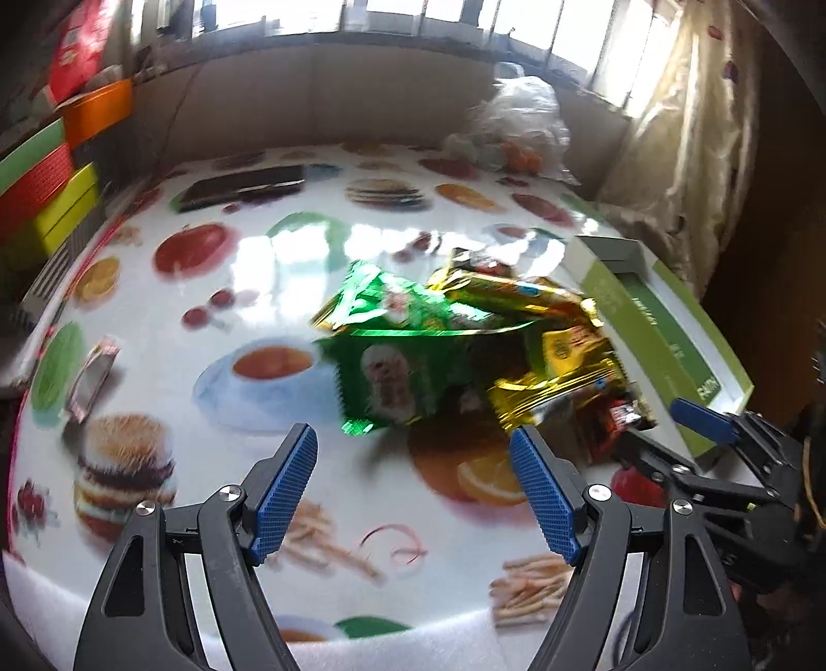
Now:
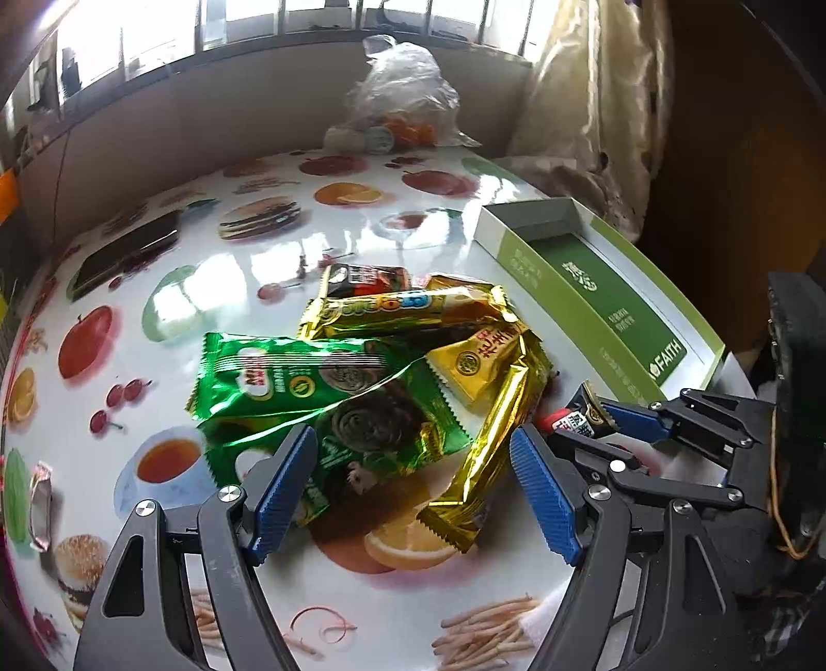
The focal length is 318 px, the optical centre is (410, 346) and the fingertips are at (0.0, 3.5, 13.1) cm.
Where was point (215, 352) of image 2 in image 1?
[358, 278]
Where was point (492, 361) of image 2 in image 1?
[579, 352]
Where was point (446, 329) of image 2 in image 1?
[546, 319]
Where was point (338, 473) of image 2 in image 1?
[456, 390]
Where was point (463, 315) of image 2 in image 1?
[564, 311]
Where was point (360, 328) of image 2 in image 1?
[480, 299]
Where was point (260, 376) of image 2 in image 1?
[400, 306]
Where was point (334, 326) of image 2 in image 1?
[460, 291]
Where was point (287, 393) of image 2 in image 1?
[420, 327]
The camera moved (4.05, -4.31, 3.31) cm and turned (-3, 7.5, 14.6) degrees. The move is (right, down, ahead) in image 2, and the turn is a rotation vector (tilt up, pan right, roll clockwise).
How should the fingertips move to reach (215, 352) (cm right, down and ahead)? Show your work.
Same point in image 1: (358, 278)
Lens distortion: too large to triangulate
Depth ≈ 15.4 cm
Right of the camera ≈ -11.0 cm
Down from the camera ≈ 0.3 cm
Offset = (right, down, depth) - fingertips = (-11.0, 0.3, 15.4) - (0.0, 3.5, 13.1) = (-11.0, -3.2, 2.3) cm
If I closed now, would that point be between the fingertips? no
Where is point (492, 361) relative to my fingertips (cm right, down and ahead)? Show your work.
Same point in image 1: (579, 352)
Lens distortion: too large to triangulate
Depth ≈ 18.4 cm
Right of the camera ≈ 4.9 cm
Down from the camera ≈ 0.9 cm
Offset = (right, down, depth) - fingertips = (4.9, 0.9, 18.4) - (0.0, 3.5, 13.1) = (4.9, -2.6, 5.3) cm
If I closed now, would that point be between the fingertips? no
